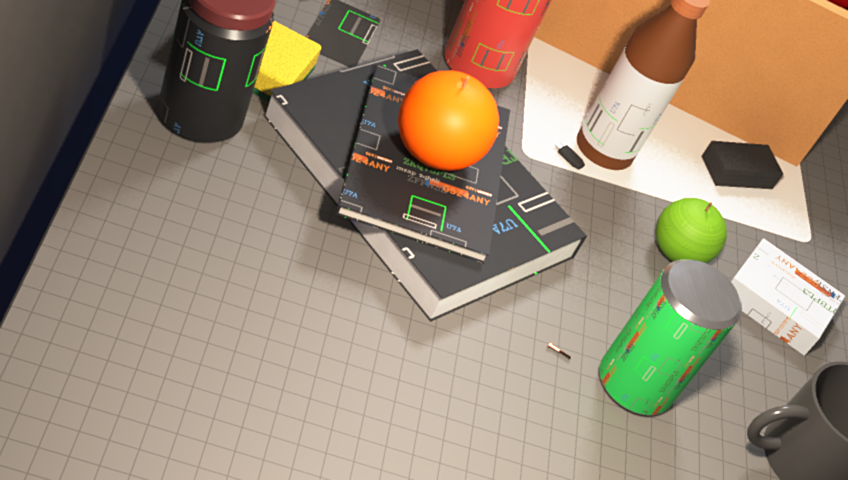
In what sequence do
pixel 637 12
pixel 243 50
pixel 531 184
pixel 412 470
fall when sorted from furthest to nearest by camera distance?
pixel 637 12 > pixel 531 184 > pixel 243 50 > pixel 412 470

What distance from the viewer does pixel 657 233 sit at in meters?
1.15

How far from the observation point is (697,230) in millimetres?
1124

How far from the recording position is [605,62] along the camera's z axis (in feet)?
4.30

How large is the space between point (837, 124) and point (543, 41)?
33.6 cm

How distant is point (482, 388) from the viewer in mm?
1000

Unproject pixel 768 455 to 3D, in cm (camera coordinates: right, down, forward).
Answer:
(27.5, 17.2, 104.2)

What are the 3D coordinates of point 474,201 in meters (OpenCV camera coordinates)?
(0.042, -0.032, 1.073)

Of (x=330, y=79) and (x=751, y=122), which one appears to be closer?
(x=330, y=79)

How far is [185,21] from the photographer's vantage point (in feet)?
3.28

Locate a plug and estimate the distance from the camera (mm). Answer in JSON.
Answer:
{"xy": [570, 156], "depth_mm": 1204}

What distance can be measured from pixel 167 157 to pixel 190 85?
0.07 metres

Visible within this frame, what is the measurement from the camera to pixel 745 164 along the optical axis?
1.25 meters

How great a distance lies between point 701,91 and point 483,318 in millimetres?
398

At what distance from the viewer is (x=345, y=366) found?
973 mm

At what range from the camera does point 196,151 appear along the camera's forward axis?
1.07 m

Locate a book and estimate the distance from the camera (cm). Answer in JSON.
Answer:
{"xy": [415, 186], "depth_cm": 106.3}

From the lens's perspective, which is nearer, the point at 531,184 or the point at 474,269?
the point at 474,269

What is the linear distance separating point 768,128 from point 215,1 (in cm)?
59.4
